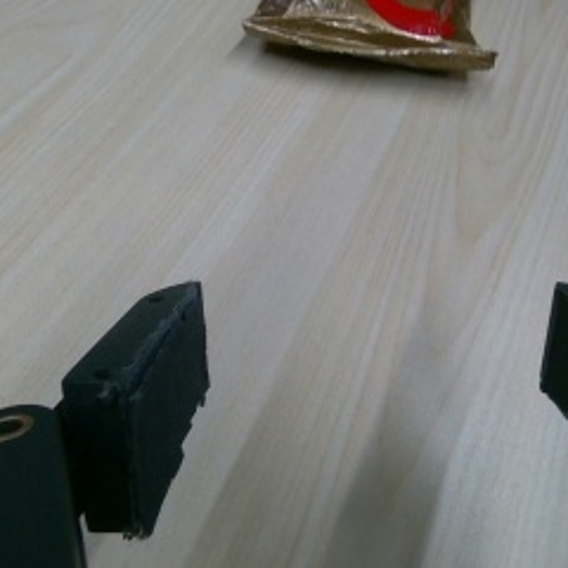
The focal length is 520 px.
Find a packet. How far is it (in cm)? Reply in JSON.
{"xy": [368, 27], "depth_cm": 19.2}
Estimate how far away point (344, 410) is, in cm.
13.6
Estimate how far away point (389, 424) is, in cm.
13.5
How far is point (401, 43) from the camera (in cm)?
19.4
